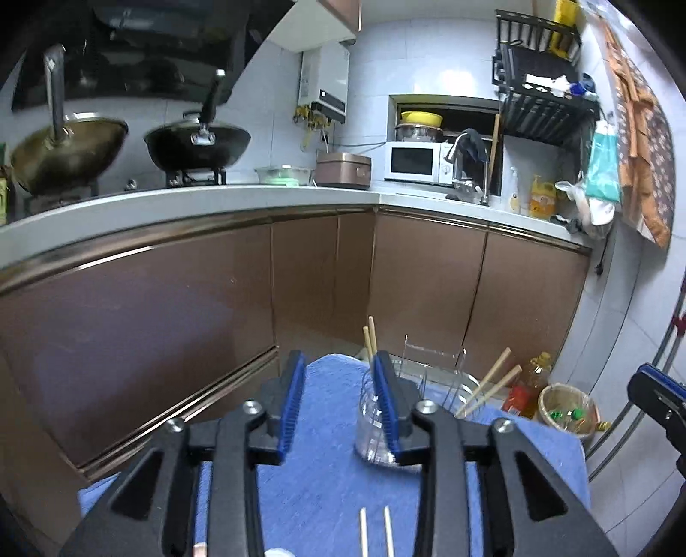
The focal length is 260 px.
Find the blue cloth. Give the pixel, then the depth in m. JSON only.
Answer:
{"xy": [325, 492], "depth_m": 0.255}

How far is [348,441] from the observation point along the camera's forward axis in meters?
0.34

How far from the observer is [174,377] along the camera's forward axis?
38.4 cm

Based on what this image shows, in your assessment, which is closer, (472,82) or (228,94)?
(228,94)

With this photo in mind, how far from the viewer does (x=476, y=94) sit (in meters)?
1.05

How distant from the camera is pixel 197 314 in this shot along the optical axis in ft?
1.36

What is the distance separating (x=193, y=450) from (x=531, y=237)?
103.1cm

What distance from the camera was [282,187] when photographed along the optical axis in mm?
522

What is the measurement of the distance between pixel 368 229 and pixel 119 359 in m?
0.90

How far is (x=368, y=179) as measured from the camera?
53.16 inches

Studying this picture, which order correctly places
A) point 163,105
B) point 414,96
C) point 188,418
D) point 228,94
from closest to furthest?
1. point 188,418
2. point 163,105
3. point 228,94
4. point 414,96

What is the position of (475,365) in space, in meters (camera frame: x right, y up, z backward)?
(0.583, -0.331, -0.986)

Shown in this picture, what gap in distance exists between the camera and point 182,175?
583mm

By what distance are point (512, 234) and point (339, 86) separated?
1.27 metres

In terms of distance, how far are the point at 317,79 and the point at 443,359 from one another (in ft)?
5.04

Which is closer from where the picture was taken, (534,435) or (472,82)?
(534,435)

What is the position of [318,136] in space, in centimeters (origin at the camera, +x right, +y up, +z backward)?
(-12.7, 93.0, -141.5)

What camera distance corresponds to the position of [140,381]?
32.1cm

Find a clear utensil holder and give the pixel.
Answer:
(369,433)
